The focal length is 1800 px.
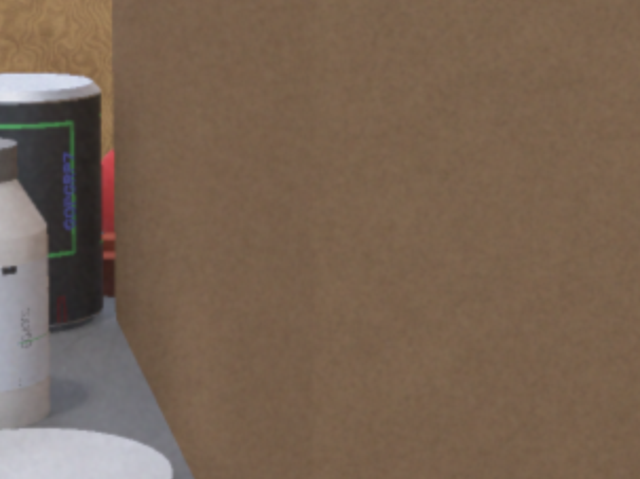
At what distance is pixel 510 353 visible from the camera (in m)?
0.446

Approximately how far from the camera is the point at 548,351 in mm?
448

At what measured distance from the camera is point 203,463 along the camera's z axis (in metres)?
0.602

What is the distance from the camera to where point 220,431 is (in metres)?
0.567

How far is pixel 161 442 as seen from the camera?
66.1cm

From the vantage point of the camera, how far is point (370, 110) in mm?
425

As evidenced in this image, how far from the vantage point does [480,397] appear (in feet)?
1.465

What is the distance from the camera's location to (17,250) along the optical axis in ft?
2.172

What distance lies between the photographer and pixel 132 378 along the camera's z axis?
74.0 centimetres
